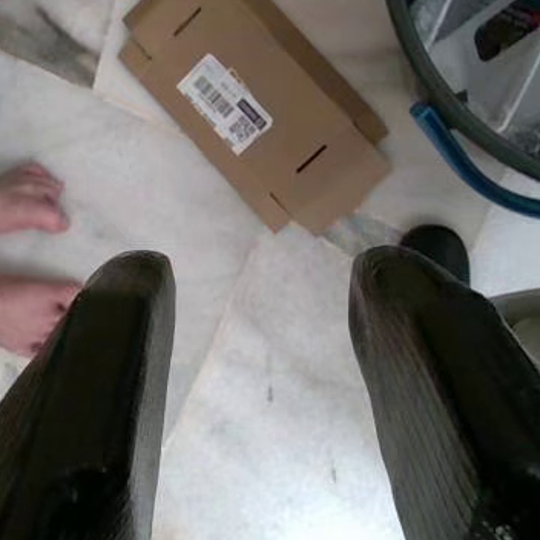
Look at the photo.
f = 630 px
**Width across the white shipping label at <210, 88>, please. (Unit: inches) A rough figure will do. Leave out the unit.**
2

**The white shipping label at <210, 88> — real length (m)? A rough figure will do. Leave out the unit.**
0.10

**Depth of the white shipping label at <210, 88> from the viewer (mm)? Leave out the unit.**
628

